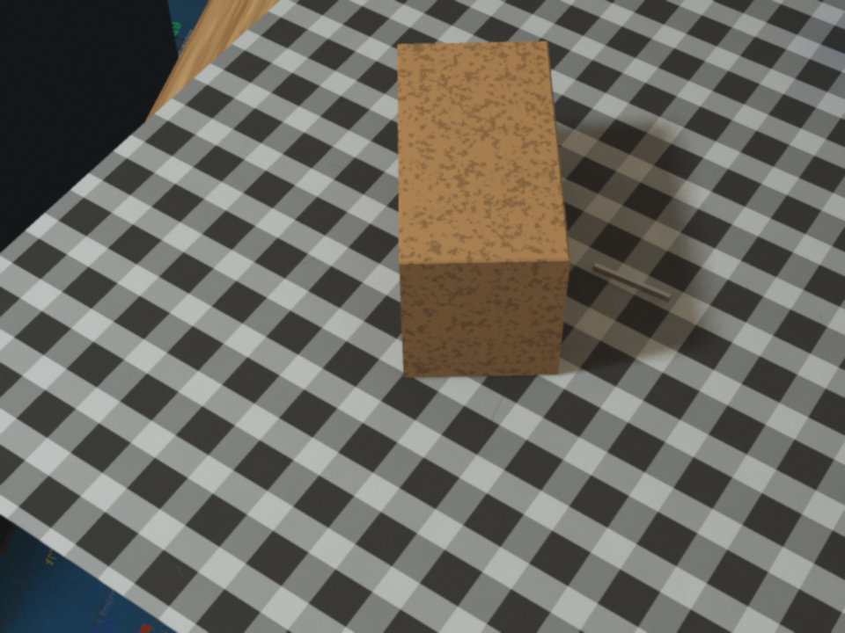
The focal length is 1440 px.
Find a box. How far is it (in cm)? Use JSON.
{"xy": [480, 211], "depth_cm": 54.6}
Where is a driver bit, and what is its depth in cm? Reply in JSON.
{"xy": [631, 282], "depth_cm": 61.7}
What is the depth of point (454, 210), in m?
0.547
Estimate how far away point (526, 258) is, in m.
0.532
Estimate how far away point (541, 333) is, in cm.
56.8
